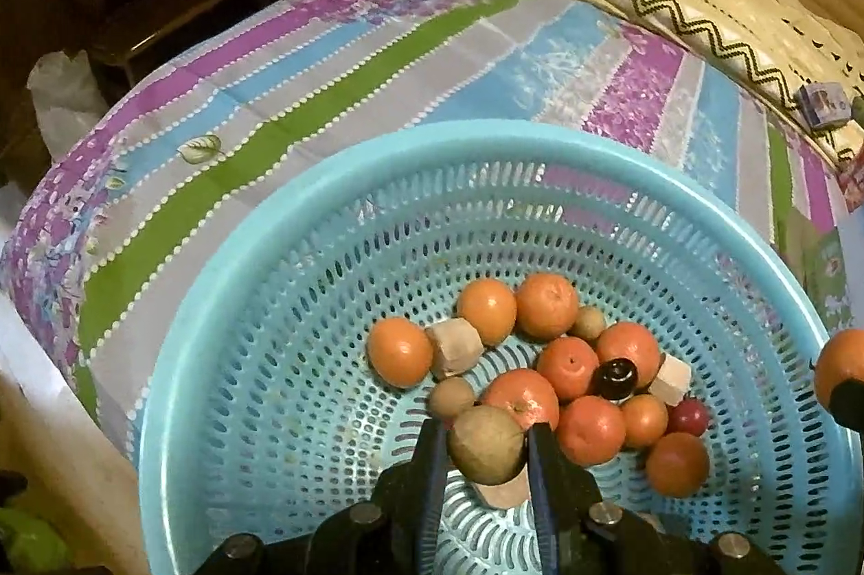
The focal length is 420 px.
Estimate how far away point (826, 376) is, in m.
0.13
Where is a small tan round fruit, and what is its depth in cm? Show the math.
Pixel: (483, 438)
Endpoints: (485, 405), (485, 484)
Size in pixels = 484 − 405 = 79 px
Physical size ≈ 2.2 cm
Depth = focal length × physical size / size in pixels = 420 × 2.2 / 79 = 11.7 cm
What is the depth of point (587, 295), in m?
0.28
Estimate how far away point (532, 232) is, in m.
0.26
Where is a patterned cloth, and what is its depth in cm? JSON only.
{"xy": [407, 39], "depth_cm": 37.9}
